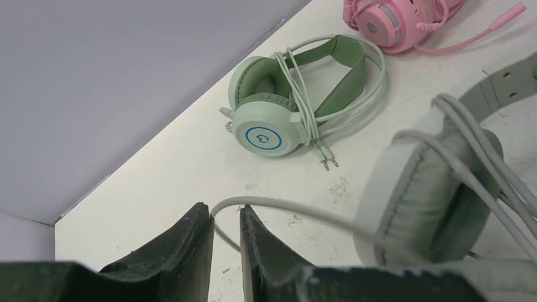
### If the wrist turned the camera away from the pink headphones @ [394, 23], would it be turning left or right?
Left

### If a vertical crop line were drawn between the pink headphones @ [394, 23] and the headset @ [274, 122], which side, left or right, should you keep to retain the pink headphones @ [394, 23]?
Right

